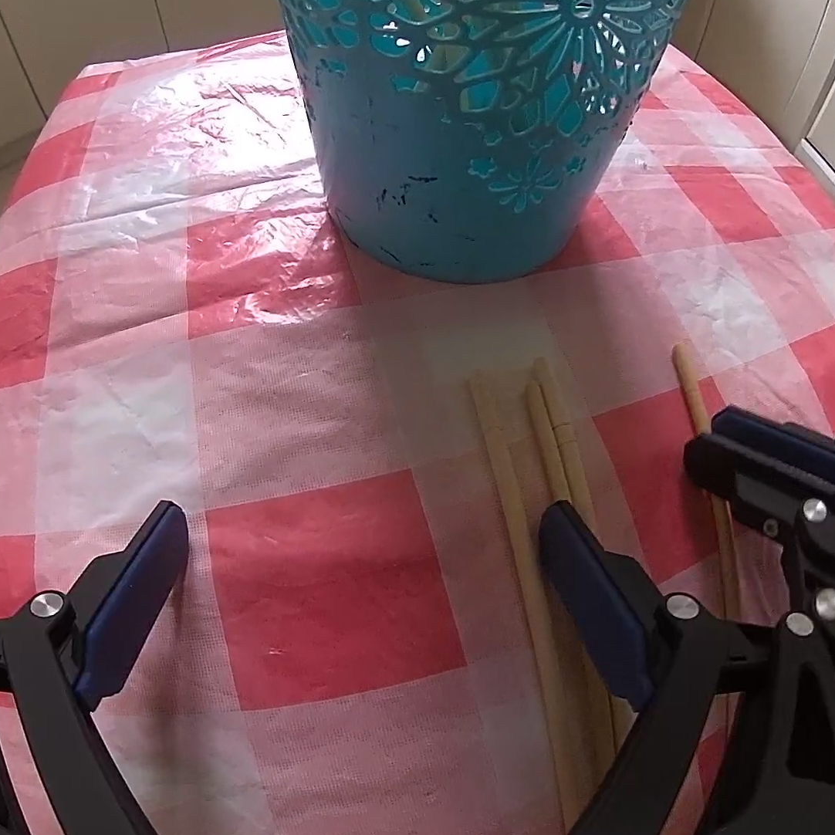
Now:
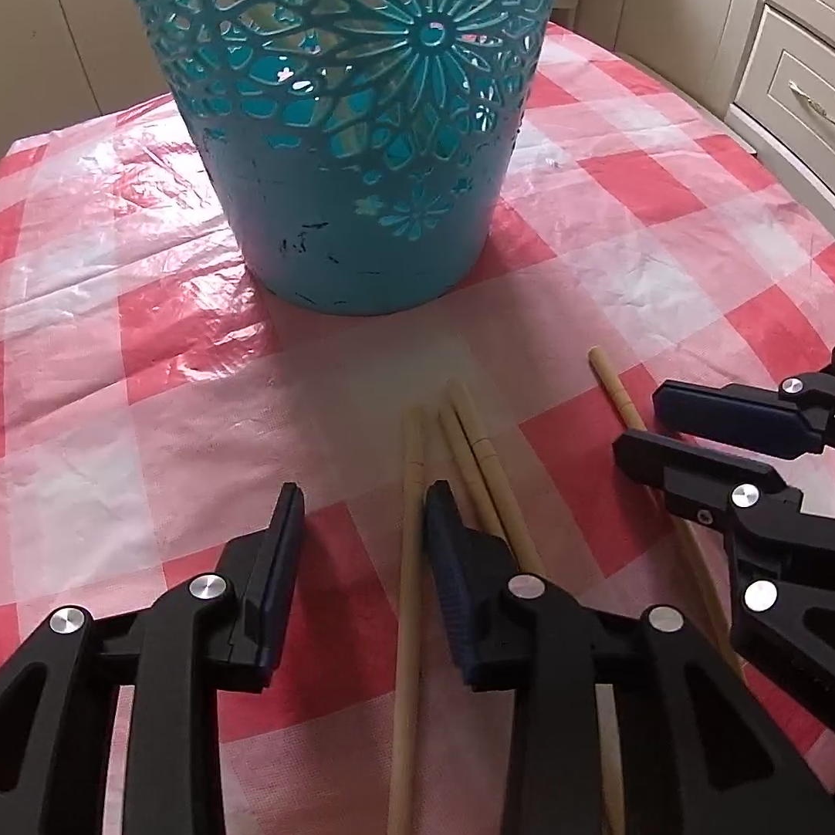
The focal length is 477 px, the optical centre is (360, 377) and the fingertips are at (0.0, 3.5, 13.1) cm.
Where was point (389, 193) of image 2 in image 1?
[505, 158]
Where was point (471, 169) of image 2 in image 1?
[586, 150]
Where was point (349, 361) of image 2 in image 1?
[429, 325]
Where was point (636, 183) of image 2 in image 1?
[718, 198]
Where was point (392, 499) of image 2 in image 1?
[460, 473]
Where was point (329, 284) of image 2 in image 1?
[419, 243]
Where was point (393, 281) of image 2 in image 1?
[486, 251]
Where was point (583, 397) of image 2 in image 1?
[658, 399]
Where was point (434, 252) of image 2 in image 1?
[532, 229]
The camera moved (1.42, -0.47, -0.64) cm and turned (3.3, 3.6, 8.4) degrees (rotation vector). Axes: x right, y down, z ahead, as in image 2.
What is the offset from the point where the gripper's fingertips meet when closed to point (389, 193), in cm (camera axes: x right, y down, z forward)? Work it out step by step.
In image 1: (505, 158)
Lens distortion: too large to triangulate
Depth by eye: about 11.9 cm
Right of the camera: about 0.8 cm
Down from the camera: about -4.8 cm
From the fingertips = (right, down, depth) - fingertips = (0.8, -4.8, 11.9) - (0.0, 3.5, 13.1) = (0.8, -8.3, -1.2) cm
Between the fingers? no
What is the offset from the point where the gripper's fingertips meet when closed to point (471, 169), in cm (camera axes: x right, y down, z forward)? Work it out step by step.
In image 1: (586, 150)
Lens distortion: too large to triangulate
Depth by eye: about 12.1 cm
Right of the camera: about 3.1 cm
Down from the camera: about -5.8 cm
From the fingertips = (right, down, depth) - fingertips = (3.1, -5.8, 12.1) - (0.0, 3.5, 13.1) = (3.1, -9.3, -1.0) cm
Between the fingers? no
